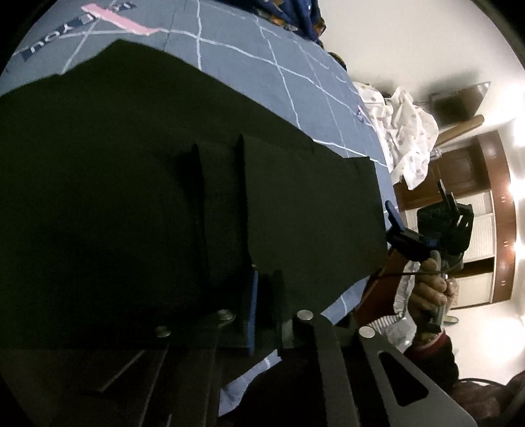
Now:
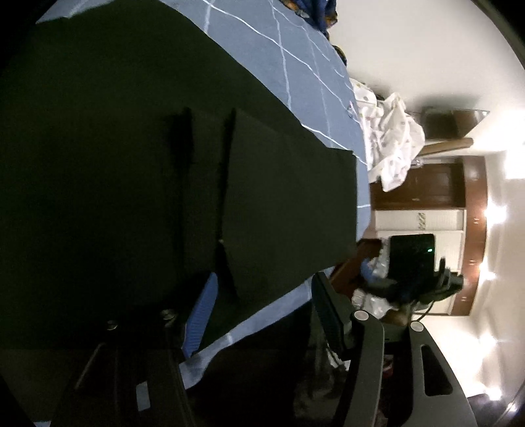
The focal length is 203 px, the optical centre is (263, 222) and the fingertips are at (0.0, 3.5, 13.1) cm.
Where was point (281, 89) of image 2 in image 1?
[285, 108]
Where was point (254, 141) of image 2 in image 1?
[266, 164]
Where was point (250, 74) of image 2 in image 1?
[250, 99]
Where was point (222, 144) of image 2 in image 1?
[233, 170]
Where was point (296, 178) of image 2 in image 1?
[314, 193]
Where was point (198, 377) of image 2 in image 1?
[236, 402]
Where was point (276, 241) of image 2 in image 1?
[302, 257]
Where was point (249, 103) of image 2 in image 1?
[254, 127]
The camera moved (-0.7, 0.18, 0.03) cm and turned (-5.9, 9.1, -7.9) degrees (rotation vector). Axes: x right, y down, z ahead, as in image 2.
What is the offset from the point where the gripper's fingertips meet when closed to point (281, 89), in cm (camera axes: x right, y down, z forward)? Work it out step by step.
Match in image 1: (285, 108)
Lens distortion: too large to triangulate
Estimated depth ≈ 19.9 cm
Right of the camera ≈ 2.1 cm
Down from the camera ≈ -15.5 cm
Offset = (right, down, depth) - fingertips = (2.1, -15.5, 19.9) - (0.0, 3.5, 13.1) = (2.1, -19.0, 6.8) cm
Between the fingers? no
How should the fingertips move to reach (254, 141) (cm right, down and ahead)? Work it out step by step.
Match in image 1: (266, 164)
Lens distortion: too large to triangulate
Estimated depth ≈ 14.3 cm
Right of the camera ≈ -0.7 cm
Down from the camera ≈ -6.0 cm
Offset = (right, down, depth) - fingertips = (-0.7, -6.0, 14.3) - (0.0, 3.5, 13.1) = (-0.7, -9.5, 1.2) cm
Between the fingers? no
